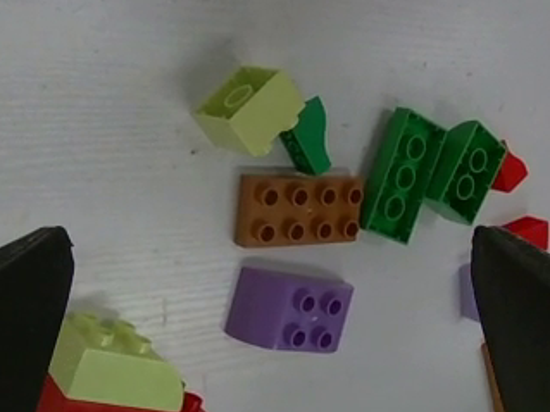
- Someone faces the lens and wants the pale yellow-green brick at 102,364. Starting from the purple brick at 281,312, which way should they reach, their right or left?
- right
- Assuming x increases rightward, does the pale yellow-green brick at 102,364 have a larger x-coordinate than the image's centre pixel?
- no
